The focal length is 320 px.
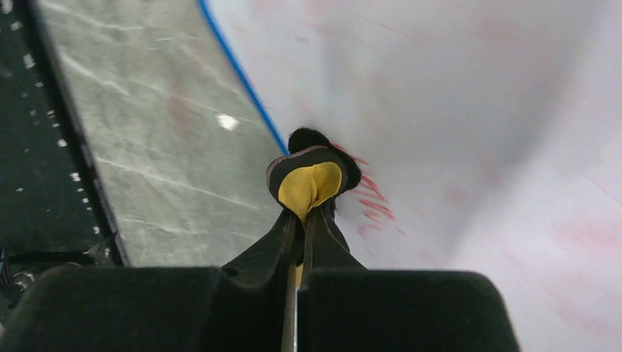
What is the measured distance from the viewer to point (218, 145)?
17.4cm

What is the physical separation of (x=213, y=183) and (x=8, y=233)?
126mm

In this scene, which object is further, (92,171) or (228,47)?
(92,171)

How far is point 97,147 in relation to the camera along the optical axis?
0.17m

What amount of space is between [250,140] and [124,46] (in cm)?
7.2

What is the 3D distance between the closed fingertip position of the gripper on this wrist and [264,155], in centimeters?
4.9

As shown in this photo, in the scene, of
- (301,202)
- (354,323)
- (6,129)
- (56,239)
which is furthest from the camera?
(56,239)

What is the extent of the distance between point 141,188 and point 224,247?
64 millimetres

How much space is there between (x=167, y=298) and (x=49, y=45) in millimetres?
168

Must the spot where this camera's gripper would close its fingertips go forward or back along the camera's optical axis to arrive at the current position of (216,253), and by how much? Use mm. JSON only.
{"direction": "forward", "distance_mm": 65}

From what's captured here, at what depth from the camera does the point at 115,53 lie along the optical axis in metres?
0.14

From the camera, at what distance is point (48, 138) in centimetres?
16.1

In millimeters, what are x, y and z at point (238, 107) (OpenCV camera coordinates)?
(-41, -35, 164)

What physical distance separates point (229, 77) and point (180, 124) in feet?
0.12

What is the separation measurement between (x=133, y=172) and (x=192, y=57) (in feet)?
0.25

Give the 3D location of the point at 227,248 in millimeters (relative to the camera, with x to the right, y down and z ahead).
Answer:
(-60, 49, 213)

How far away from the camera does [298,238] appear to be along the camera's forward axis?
10.7 centimetres

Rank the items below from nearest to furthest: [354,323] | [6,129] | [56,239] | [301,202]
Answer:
[354,323]
[301,202]
[6,129]
[56,239]

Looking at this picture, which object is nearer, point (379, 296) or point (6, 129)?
point (379, 296)

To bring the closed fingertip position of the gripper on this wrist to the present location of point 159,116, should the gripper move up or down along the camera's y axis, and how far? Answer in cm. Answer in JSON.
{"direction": "up", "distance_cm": 4.8}

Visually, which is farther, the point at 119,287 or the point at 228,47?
the point at 228,47

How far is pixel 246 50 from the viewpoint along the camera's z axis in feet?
0.49

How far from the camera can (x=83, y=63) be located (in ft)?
0.48

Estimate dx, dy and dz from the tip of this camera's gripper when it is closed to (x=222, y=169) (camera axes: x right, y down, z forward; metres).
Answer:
(-0.048, -0.022, 0.033)

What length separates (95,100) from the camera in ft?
0.51

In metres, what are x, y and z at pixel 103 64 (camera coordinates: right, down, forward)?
(-0.100, -0.051, 0.148)

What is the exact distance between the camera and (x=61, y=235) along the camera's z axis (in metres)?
0.19
